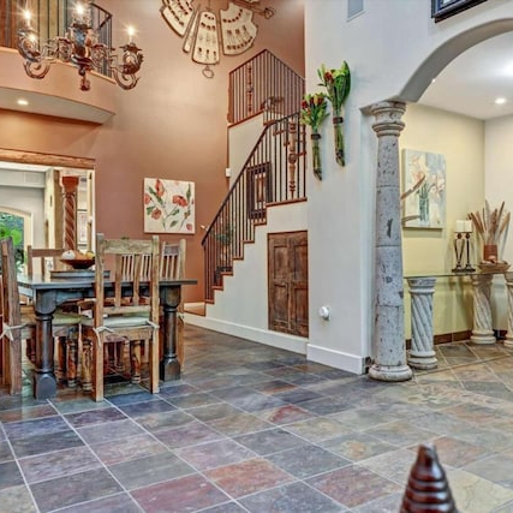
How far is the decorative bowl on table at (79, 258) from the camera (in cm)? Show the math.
Endpoints: (59, 258), (94, 261)
True span ≈ 30.5 cm
Span in the image = √((94 − 59)² + (261 − 258)²) = 35 px
Focal length ≈ 480 px
Depth = focal length × true span ÷ span in the image = 480 × 30.5 ÷ 35 = 418.3 cm
